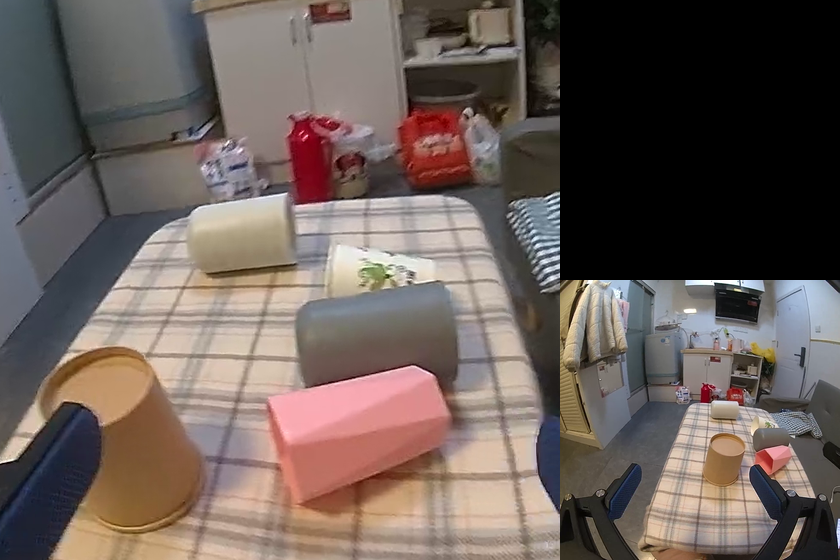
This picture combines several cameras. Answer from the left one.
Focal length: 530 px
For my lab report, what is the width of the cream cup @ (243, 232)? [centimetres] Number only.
6.9
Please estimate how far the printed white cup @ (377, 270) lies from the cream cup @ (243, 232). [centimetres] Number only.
15.9
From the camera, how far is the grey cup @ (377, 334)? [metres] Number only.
0.325
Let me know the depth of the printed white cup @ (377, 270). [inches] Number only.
15.3
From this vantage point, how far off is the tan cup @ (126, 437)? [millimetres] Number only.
250
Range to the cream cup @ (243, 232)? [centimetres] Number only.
49.3
